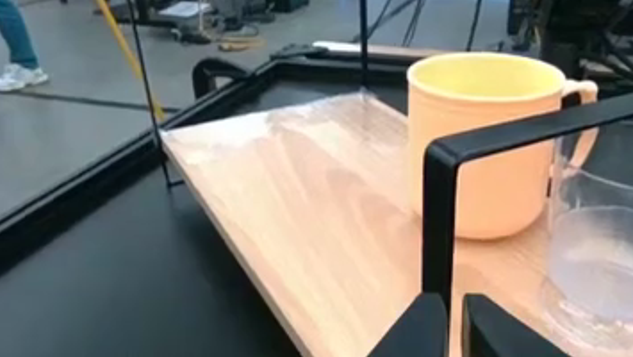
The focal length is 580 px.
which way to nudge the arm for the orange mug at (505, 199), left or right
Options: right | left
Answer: right
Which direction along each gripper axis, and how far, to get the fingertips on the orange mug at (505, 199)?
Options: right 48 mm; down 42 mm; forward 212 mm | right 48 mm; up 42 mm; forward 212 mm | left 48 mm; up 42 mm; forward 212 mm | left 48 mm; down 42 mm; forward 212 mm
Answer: right 48 mm; down 42 mm; forward 212 mm
